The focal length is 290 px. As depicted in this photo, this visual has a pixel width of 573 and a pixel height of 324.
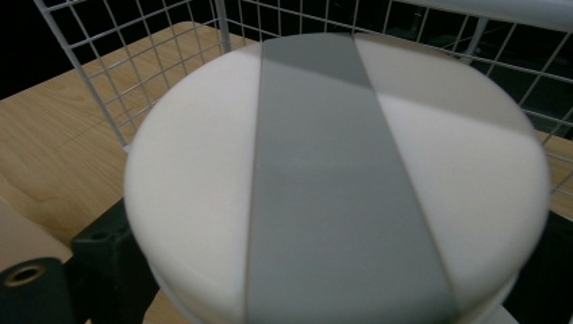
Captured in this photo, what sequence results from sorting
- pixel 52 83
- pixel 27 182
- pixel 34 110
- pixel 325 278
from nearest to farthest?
pixel 325 278, pixel 27 182, pixel 34 110, pixel 52 83

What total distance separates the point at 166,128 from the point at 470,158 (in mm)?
68

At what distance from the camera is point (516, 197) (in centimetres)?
5.5

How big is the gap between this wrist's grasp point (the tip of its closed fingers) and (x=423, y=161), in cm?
5.5

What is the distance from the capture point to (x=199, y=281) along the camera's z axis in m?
0.049

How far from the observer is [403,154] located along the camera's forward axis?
63 mm

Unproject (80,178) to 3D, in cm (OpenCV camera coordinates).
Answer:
(-19.7, 1.7, 28.0)

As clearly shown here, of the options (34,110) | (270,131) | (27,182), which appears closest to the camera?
(270,131)

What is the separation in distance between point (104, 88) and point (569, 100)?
1920 millimetres

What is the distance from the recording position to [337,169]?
6.1 cm

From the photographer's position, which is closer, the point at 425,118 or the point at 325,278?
the point at 325,278

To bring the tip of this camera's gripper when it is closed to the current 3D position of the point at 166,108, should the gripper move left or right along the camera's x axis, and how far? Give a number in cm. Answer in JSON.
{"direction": "left", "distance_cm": 3.9}

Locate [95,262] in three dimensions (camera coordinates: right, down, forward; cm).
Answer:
(-4.2, 2.2, 6.5)

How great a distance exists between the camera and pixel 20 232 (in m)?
0.242

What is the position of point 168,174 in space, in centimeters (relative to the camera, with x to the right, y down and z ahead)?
(-2.5, 0.3, 6.2)

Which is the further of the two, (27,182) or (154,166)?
(27,182)

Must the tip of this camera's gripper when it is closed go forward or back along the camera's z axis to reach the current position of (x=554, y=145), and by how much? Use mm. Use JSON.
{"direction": "forward", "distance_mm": 177}

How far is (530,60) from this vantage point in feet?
5.474

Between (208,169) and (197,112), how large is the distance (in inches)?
0.71

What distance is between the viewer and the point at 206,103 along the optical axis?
7.4cm

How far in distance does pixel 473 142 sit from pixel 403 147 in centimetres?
1.6

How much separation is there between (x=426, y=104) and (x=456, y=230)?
0.033 meters

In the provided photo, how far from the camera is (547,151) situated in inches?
11.12

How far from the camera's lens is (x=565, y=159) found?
25.6 centimetres

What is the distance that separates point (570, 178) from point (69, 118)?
1.717 feet

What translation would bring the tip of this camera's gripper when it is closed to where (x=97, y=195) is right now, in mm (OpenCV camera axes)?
(-180, 24, 154)

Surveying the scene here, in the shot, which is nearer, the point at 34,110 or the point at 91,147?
the point at 91,147
